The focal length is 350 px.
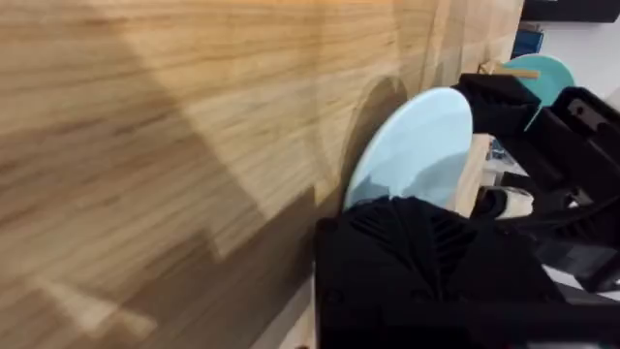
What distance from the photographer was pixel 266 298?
14.3 centimetres

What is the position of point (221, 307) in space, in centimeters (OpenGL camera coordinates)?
(-2.9, -4.4, -11.9)

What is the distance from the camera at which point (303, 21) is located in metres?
0.120

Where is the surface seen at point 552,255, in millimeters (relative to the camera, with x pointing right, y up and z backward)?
(146, -46, -210)

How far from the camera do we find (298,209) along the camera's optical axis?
0.148 m

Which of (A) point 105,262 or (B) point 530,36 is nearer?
(A) point 105,262

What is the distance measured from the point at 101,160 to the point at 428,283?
11.7 cm

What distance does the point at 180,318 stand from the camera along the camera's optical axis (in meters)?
0.103

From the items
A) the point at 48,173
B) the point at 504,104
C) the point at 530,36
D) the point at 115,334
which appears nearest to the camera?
the point at 48,173

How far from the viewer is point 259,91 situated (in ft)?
0.356

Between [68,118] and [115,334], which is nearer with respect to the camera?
[68,118]

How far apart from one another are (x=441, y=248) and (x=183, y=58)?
131 millimetres

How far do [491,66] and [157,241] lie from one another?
0.541 m

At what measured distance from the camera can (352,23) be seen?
0.490 ft

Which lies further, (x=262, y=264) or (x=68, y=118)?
(x=262, y=264)

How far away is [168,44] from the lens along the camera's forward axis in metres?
0.079

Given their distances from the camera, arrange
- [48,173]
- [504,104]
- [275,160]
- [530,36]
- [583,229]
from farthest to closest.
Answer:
[530,36]
[504,104]
[583,229]
[275,160]
[48,173]

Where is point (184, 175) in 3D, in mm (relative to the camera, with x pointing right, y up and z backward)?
(-32, 1, -92)

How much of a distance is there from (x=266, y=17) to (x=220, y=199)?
5.5 cm

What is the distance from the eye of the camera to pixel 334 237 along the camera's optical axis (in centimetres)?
15.3

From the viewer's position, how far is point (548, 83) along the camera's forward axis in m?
0.491

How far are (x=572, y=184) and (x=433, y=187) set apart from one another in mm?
129

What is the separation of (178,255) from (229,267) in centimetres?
2.4
